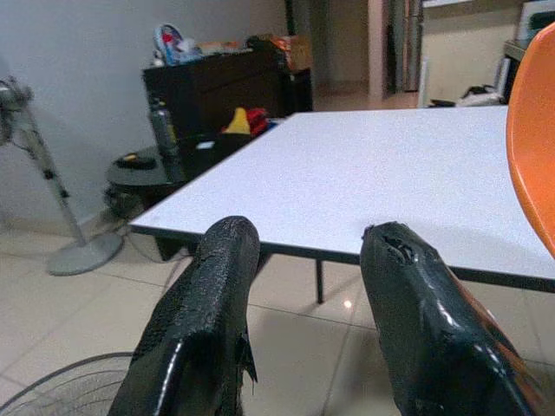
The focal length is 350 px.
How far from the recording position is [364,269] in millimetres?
100

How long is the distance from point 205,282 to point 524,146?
22.6 centimetres

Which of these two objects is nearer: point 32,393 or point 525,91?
point 525,91

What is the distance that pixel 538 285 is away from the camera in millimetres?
302

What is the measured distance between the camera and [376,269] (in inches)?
3.42

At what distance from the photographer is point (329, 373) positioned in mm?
949

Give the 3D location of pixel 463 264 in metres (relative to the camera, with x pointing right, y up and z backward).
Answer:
(0.174, -0.052, -0.329)

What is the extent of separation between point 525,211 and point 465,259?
5.46 inches

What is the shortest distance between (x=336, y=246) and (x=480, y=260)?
0.140 metres

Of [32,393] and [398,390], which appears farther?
[32,393]

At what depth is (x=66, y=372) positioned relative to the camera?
49.1 cm

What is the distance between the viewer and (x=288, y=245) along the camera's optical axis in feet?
1.301

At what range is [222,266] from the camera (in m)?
0.071

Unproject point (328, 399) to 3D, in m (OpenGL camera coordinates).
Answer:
(0.123, -0.483, -0.888)

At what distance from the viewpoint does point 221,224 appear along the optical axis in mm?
94

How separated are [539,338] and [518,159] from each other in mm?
1008

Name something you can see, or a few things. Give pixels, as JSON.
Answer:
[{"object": "white table", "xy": [364, 191]}]
